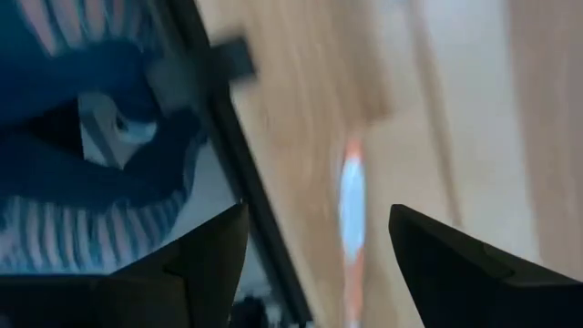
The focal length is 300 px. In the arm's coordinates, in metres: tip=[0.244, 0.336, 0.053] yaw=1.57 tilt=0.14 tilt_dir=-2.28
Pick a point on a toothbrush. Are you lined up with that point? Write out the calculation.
Toothbrush: at (351, 201)
Going straight down, the gripper lands at: (322, 168)
Gap right in the picture ≈ 0.017 m
Gap up in the picture ≈ -0.020 m
Picture right, in the arm's axes = (cos(yaw), sin(yaw)) = (cos(1.57), sin(1.57)) = (0.001, 1.000)
Picture up, in the arm's axes = (-sin(yaw), cos(yaw)) = (-1.000, 0.001)
Move = gap right × picture right + gap up × picture up = 0.017 × (0.001, 1.000) + (-0.020) × (-1.000, 0.001) = (0.020, 0.017) m
New position = tip + move = (0.244, 0.336) + (0.020, 0.017) = (0.264, 0.353) m
Distance to move = √(0.020² + 0.017²) = 0.026 m
Lined up (within 0.02 m)? 0.026 ≥ 0.02, so no
